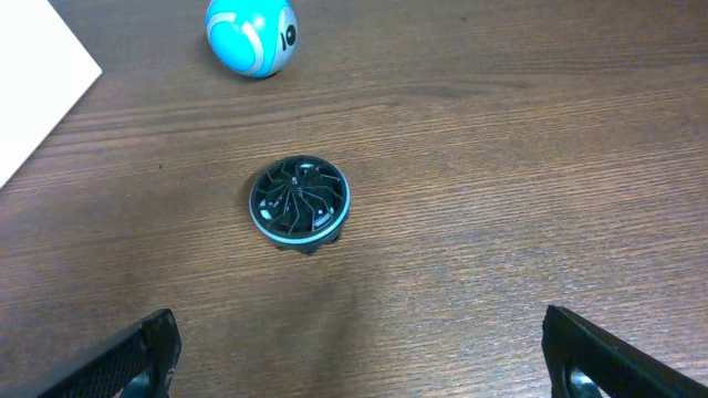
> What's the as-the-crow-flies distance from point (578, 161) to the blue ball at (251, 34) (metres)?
0.217 metres.
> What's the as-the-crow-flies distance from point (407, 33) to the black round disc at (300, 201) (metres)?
0.183 metres.
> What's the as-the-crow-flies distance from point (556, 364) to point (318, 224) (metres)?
0.117 metres.
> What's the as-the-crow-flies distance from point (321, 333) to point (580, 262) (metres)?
0.141 metres.
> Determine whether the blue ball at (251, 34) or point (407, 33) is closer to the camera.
The blue ball at (251, 34).
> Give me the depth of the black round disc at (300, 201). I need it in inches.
7.3 inches.
